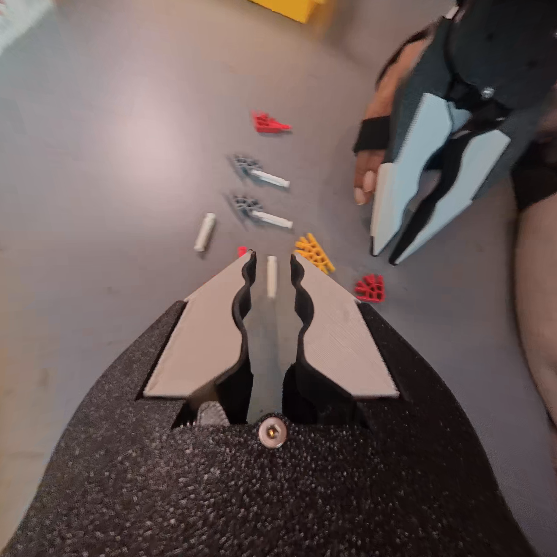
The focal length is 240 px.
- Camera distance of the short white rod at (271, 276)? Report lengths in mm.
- I'd estimate 183 millimetres.
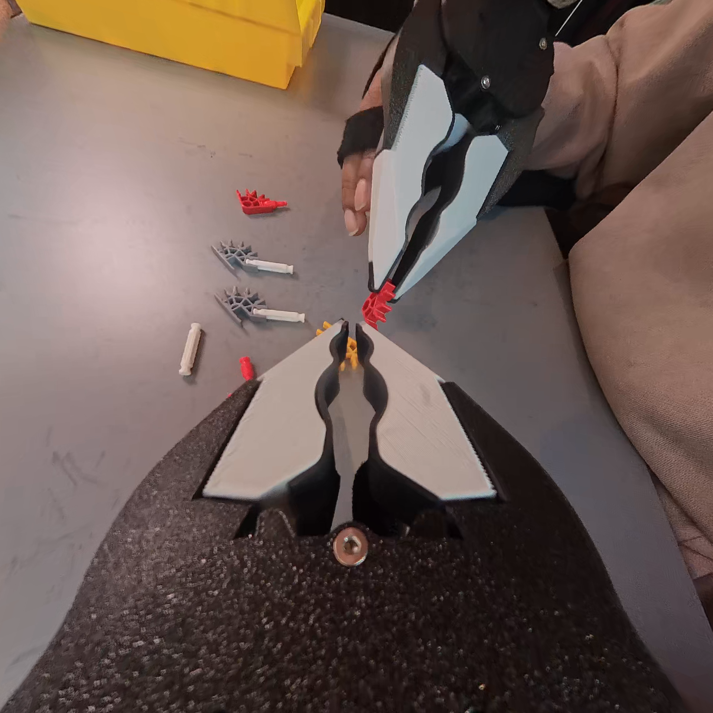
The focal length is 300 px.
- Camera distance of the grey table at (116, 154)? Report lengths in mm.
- I'd estimate 247 millimetres.
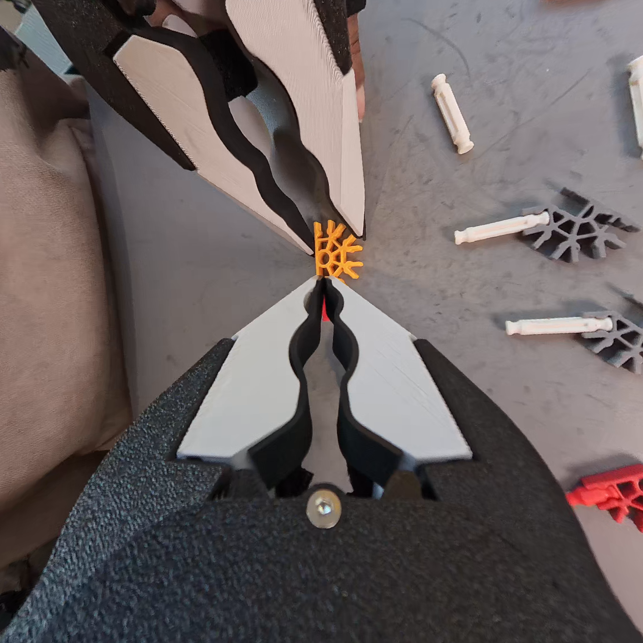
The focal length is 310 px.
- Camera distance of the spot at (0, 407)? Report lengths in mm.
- I'd estimate 175 millimetres.
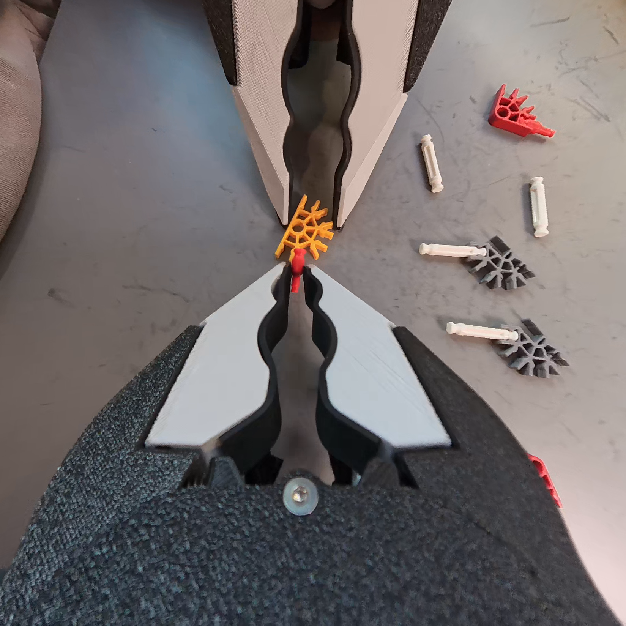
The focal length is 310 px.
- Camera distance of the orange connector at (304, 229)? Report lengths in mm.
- I'd estimate 160 millimetres.
